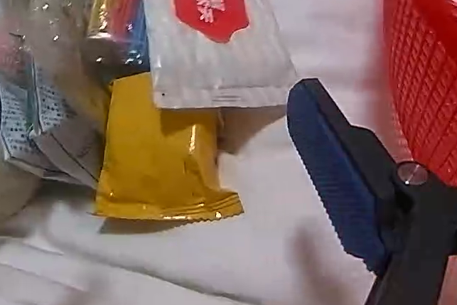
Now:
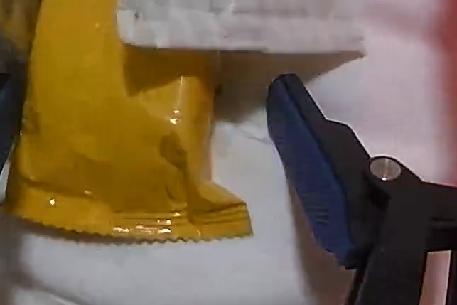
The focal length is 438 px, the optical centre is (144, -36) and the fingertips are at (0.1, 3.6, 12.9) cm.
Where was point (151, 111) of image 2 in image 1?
[177, 145]
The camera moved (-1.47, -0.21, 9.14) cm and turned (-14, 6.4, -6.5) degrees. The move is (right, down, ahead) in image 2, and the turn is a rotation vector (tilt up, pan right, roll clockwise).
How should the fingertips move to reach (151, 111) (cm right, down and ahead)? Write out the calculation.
Match in image 1: (177, 145)
Lens distortion: too large to triangulate
Estimated depth ≈ 9.8 cm
Right of the camera = (x - centre x) × depth / focal length = (151 - 144) × 9.8 / 438 = 0.2 cm
Down from the camera = (y - centre y) × depth / focal length = (111 - (-36)) × 9.8 / 438 = 3.3 cm
From the fingertips = (right, down, depth) - fingertips = (0.2, 3.3, 9.8) - (0.1, 3.6, 12.9) = (0.1, -0.3, -3.1) cm
Between the fingers? maybe
